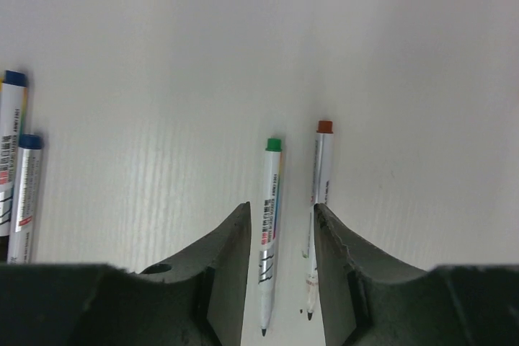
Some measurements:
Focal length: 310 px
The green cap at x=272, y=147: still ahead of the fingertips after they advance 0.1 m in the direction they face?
No
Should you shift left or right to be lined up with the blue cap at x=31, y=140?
Left, I think.
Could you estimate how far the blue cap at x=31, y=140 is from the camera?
Close to 0.188 m.
